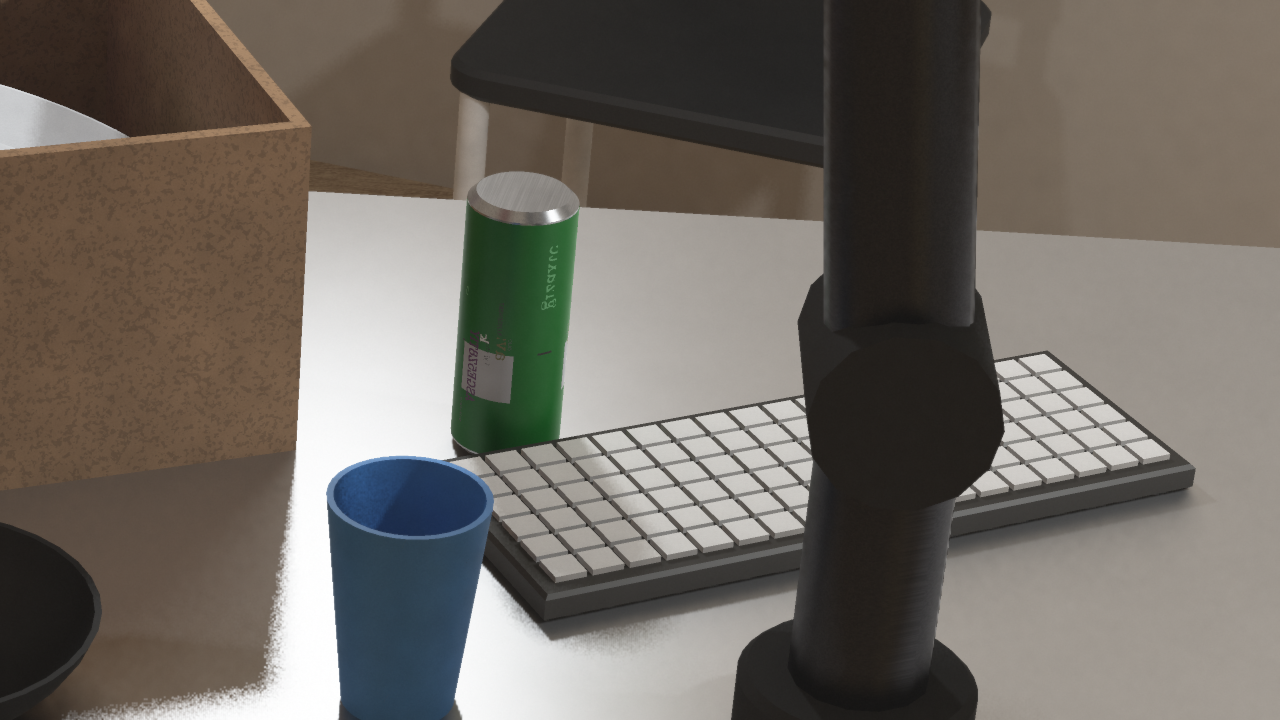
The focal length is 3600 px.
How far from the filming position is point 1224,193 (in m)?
3.87

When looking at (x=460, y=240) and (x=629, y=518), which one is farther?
(x=460, y=240)

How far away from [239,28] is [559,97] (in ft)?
3.14

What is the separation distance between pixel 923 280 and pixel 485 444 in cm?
37.4

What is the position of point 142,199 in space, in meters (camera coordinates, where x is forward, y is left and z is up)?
(1.630, 0.225, 0.073)

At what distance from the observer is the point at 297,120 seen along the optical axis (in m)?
1.65

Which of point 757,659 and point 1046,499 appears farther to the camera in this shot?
point 1046,499

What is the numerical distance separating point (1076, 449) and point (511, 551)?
11.93 inches

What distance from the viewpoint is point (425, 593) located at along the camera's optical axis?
1.49 m

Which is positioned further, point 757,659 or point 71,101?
point 71,101

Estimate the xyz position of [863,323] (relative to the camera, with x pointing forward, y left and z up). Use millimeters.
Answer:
(1423, -88, 14)

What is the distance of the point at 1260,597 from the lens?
1682mm

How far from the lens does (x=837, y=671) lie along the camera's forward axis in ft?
4.91

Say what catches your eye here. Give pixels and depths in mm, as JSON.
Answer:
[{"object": "cup", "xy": [404, 581], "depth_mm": 1480}, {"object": "can", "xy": [514, 311], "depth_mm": 1691}]

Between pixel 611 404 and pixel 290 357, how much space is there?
0.589 feet

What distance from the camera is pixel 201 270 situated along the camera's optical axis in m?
1.66

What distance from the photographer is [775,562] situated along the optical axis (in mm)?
1658

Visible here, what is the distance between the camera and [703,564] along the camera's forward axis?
1639 millimetres
